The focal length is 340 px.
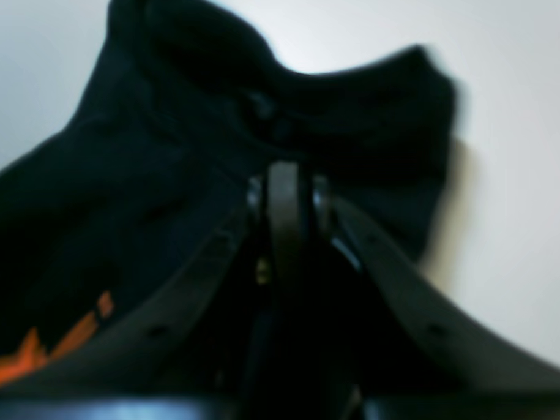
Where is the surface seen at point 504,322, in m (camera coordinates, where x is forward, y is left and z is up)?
(0.137, -0.097, -0.048)

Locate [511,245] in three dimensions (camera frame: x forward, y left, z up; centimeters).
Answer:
(14.3, -10.4, -1.6)

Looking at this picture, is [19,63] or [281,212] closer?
[281,212]

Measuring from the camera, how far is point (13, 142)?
0.774 ft

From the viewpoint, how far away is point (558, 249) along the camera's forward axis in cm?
13.8

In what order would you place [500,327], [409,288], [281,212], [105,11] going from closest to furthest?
[409,288] → [281,212] → [500,327] → [105,11]

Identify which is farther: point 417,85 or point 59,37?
point 59,37

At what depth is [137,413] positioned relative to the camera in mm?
39

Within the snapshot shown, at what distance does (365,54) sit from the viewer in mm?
183

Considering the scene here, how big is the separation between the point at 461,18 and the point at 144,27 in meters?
0.173

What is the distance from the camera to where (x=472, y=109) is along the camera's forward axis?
6.36 inches

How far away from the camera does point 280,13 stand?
20.2 cm

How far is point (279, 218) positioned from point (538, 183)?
128mm

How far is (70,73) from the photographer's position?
0.235 metres

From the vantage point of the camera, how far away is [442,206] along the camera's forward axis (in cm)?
15.4

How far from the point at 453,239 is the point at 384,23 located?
0.125 m

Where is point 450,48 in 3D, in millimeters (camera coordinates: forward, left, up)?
(172, -90, 85)

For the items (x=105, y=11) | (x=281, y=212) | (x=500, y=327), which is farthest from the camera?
(x=105, y=11)

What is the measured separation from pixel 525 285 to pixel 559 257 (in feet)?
0.062

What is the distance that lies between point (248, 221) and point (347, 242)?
28mm

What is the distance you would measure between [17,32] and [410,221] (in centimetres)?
30.5

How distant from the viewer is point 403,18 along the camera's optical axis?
0.182 m
